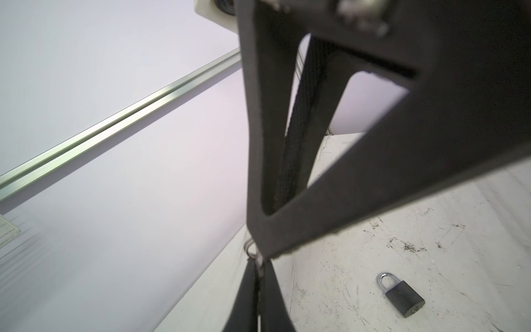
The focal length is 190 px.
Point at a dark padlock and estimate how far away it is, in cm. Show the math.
Location: (402, 296)
Opposite edges: (390, 300), (408, 284)
Apparent size = sqrt((408 - 390)^2 + (300 - 284)^2) = 24 px
Real size: about 3.2 cm
Distance = focal length * real size / apparent size = 190 * 3.2 / 24 = 25.3 cm
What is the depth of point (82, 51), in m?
0.355
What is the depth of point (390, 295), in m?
0.254
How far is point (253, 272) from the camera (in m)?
0.082
